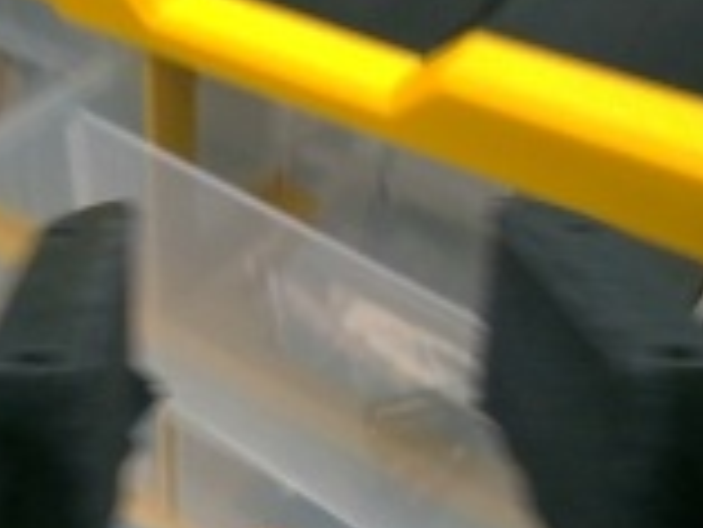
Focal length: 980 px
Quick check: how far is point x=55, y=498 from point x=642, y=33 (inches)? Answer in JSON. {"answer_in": 5.4}
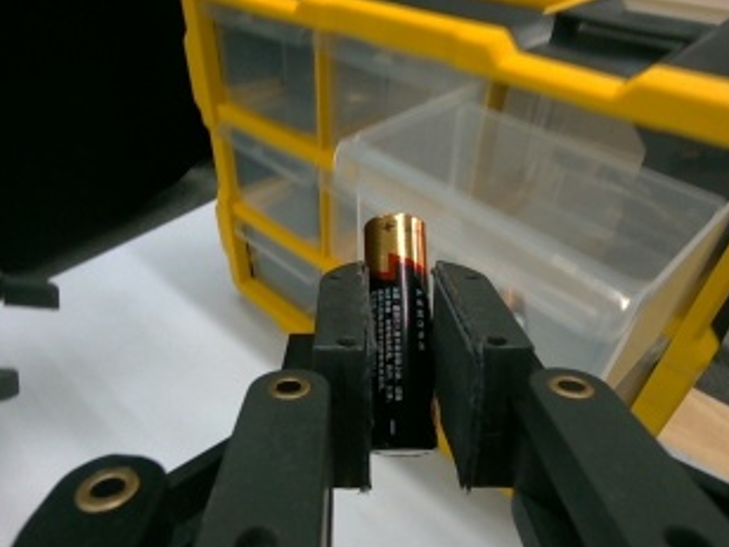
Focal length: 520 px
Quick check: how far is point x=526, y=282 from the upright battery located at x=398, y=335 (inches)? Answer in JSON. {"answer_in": 2.9}
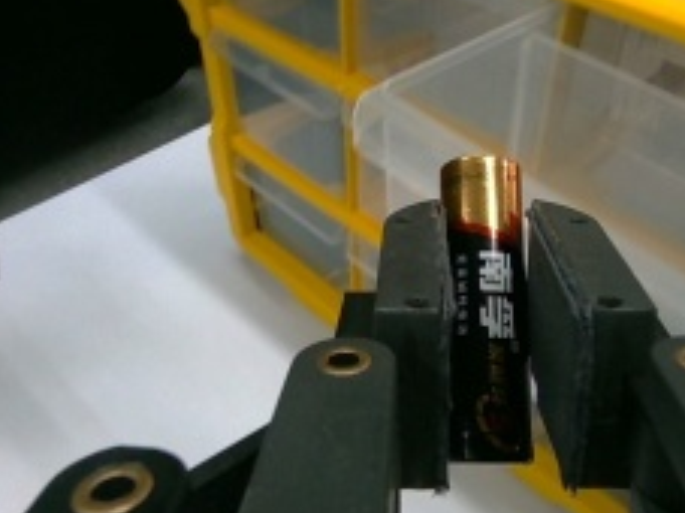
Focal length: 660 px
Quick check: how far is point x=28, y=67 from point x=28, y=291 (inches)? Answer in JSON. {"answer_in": 24.2}
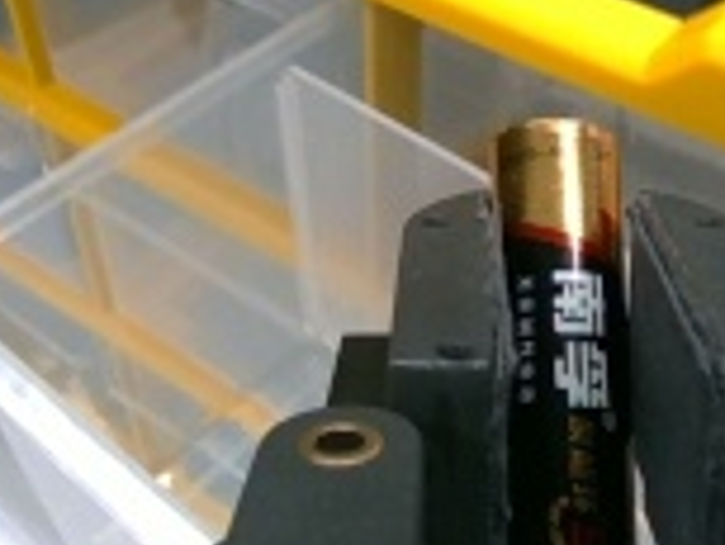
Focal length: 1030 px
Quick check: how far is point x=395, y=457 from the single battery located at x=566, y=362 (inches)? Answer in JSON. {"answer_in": 1.1}
